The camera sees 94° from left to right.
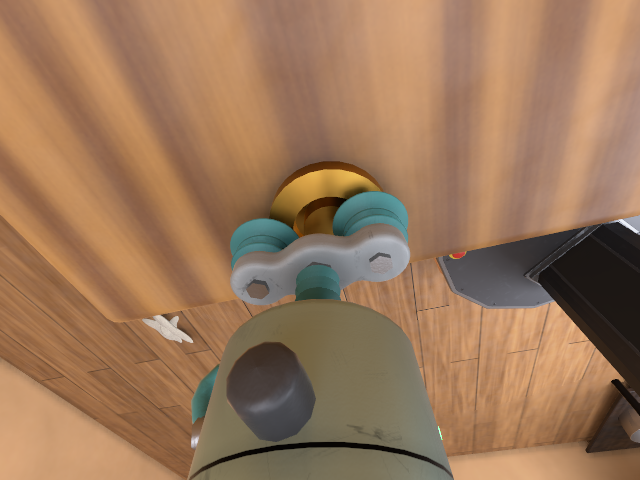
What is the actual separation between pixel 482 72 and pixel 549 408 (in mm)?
2435

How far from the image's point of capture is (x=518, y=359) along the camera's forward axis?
1525 mm

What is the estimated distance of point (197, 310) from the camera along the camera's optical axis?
128.3 centimetres

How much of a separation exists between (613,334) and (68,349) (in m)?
2.014

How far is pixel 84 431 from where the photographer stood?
1759 mm

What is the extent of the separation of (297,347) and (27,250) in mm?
1480

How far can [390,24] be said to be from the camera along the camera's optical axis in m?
0.108

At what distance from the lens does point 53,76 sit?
116 mm

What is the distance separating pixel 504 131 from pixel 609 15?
0.047m

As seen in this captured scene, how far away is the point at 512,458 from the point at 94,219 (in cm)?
293.5

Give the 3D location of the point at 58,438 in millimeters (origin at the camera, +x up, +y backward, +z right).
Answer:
(-1078, -1620, -1420)

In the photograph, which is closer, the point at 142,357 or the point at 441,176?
the point at 441,176

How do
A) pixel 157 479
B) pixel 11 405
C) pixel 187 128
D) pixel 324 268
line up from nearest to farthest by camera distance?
pixel 324 268 < pixel 187 128 < pixel 11 405 < pixel 157 479

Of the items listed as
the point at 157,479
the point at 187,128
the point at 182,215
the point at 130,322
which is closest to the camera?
the point at 187,128

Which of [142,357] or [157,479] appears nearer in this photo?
[142,357]

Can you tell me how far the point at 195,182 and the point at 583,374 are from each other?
7.290 ft

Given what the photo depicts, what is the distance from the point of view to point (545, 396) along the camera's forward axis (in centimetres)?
174.3

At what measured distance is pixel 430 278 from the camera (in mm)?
1195

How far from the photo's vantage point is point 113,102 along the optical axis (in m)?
0.122

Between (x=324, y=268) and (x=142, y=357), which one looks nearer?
(x=324, y=268)

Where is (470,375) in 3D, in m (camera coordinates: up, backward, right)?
(-0.728, -1.604, 0.809)

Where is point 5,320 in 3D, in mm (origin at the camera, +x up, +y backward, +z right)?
(-352, -1303, -1373)

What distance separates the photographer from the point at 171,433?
195.3 centimetres
